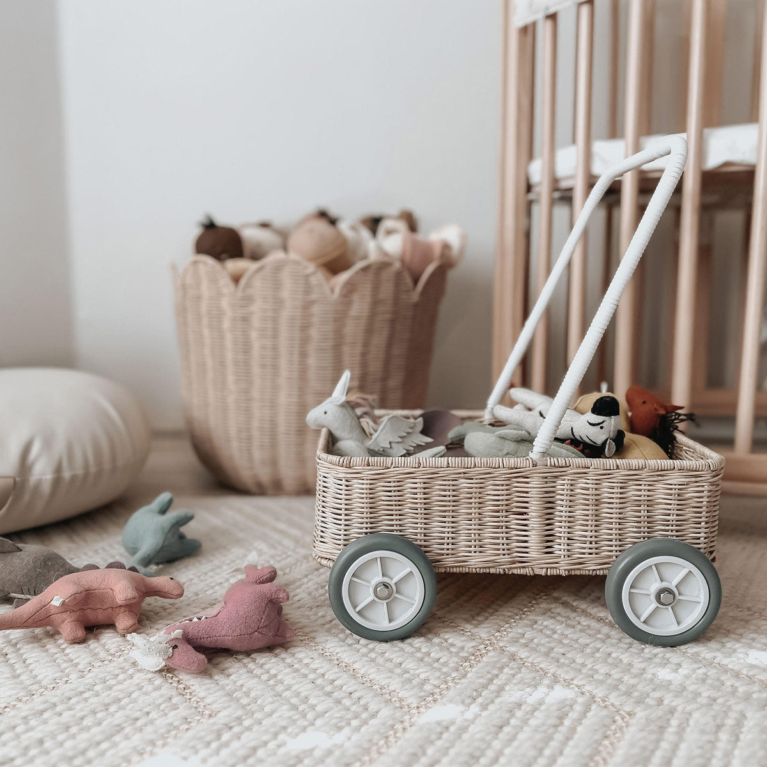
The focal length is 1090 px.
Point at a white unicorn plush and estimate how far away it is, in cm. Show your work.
Location: (358, 438)
Edges: (312, 410), (444, 453)
Apparent size = √((444 − 312)² + (453 − 410)²) = 139 px
True size ≈ 16.0 cm
Depth = focal length × true size ÷ apparent size = 1090 × 16.0 ÷ 139 = 125.5 cm
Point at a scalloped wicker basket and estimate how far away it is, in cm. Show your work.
Location: (293, 357)
Edges: (185, 410), (445, 277)
Apparent size = √((445 − 185)² + (410 − 277)²) = 292 px
True size ≈ 43.6 cm
Depth = focal length × true size ÷ apparent size = 1090 × 43.6 ÷ 292 = 162.8 cm
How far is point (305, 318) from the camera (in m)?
1.59
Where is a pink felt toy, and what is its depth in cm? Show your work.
Location: (222, 626)
Edges: (139, 663), (287, 595)
Apparent size = √((287 − 139)² + (663 − 595)²) = 163 px
True size ≈ 16.6 cm
Depth = focal length × true size ÷ apparent size = 1090 × 16.6 ÷ 163 = 111.0 cm
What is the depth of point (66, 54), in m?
1.94
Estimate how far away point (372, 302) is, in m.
1.60
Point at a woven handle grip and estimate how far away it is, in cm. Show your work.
Location: (611, 290)
Edges: (530, 456), (668, 135)
Apparent size = √((668 − 530)² + (456 − 135)²) = 349 px
True size ≈ 35.7 cm
Depth = focal length × true size ÷ apparent size = 1090 × 35.7 ÷ 349 = 111.5 cm
